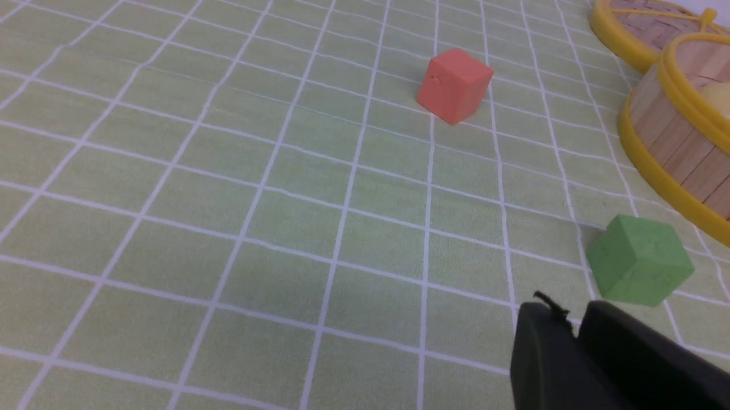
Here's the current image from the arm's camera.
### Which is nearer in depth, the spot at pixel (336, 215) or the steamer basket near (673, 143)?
spot at pixel (336, 215)

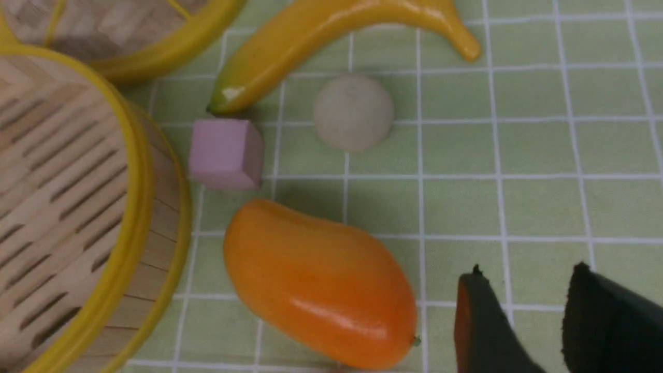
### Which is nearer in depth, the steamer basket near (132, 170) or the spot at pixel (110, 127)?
steamer basket near (132, 170)

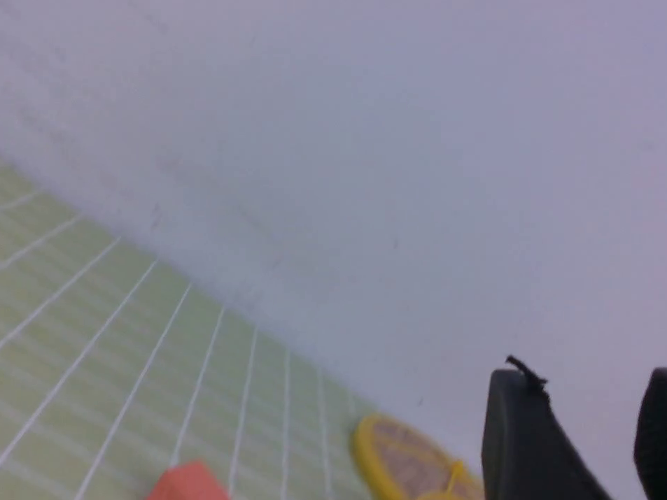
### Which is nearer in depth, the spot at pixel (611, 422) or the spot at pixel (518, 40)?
spot at pixel (518, 40)

